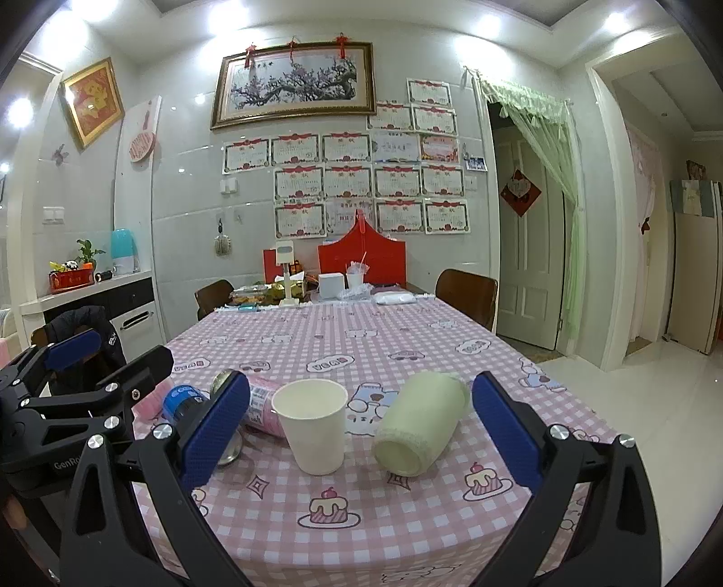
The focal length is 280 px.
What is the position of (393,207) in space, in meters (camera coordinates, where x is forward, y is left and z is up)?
(1.458, -0.187, 0.480)

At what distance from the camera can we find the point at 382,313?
836 mm

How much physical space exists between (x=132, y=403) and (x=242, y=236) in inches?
57.94

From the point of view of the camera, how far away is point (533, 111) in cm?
135.8

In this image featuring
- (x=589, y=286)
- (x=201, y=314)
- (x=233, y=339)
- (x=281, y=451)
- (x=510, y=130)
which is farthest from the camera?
(x=510, y=130)

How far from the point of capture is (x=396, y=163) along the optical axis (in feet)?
4.631

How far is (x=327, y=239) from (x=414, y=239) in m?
0.473

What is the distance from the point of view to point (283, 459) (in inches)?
10.42

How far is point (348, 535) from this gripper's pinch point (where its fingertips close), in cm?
16.8

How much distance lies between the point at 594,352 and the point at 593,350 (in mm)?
26

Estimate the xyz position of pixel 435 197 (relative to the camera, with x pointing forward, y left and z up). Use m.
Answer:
(1.468, -0.431, 0.549)

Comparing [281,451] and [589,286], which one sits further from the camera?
[589,286]

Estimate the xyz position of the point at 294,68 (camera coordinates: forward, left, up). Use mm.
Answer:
(1218, 385, 1350)

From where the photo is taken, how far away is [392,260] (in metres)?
1.304

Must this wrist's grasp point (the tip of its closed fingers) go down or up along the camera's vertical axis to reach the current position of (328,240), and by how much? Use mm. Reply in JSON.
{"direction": "up", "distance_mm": 329}

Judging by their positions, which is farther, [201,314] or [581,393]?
[581,393]

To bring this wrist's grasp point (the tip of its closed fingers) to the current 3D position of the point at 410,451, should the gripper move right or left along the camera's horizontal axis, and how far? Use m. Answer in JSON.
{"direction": "right", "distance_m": 0.045}

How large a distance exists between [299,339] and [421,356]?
0.288 meters

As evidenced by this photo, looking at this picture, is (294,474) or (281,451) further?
(281,451)

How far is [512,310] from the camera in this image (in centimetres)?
229.1

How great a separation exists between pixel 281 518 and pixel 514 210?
8.475ft

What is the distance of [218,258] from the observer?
1414 mm

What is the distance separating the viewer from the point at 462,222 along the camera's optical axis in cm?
150.9

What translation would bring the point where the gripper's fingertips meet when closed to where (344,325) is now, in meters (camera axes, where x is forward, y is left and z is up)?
(0.614, 0.040, -0.043)

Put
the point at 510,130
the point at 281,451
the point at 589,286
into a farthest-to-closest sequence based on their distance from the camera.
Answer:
the point at 510,130, the point at 589,286, the point at 281,451

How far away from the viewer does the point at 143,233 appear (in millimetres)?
1301

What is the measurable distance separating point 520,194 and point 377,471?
247.8 cm
